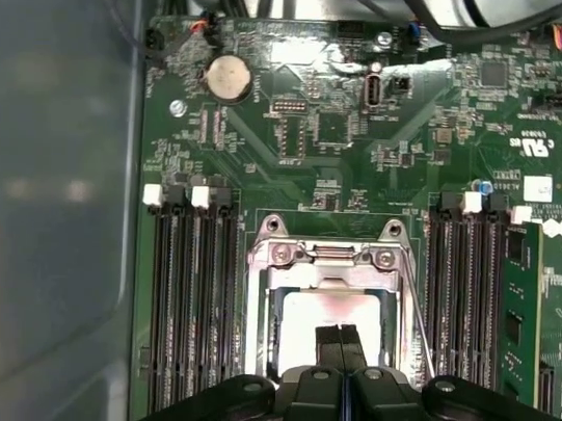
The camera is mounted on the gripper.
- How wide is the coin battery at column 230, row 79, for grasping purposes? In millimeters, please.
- Looks like 22 mm.
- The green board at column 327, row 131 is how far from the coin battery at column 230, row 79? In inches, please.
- That's roughly 2.0 in.
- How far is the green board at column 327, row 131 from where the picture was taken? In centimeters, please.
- It's 19.1 cm away.
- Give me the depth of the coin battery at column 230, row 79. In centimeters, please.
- I'd estimate 18.5 cm.
